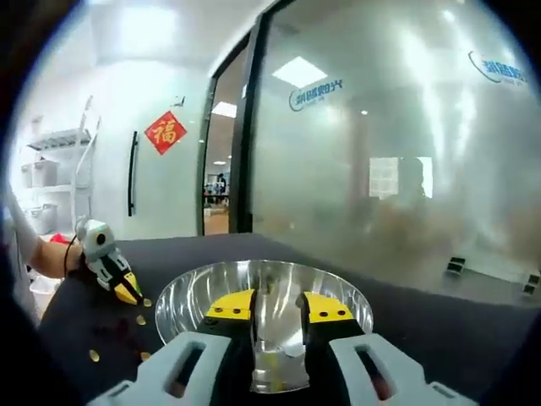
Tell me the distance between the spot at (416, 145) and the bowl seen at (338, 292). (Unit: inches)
around 14.8 inches
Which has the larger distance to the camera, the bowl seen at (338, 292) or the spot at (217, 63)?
the spot at (217, 63)
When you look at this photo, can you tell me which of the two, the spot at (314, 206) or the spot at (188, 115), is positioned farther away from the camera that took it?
the spot at (188, 115)
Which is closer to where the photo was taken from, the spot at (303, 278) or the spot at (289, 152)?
the spot at (303, 278)
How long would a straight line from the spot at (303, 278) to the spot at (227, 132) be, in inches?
around 68.5 inches
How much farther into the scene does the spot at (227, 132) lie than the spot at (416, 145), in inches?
around 52.0 inches
